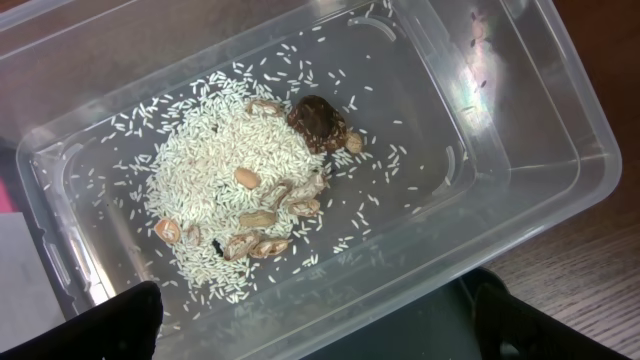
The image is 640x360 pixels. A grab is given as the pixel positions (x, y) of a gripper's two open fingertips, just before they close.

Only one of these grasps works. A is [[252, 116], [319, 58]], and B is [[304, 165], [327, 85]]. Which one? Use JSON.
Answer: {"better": "B", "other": "misses"}

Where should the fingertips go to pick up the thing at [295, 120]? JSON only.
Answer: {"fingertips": [[308, 90], [331, 159]]}

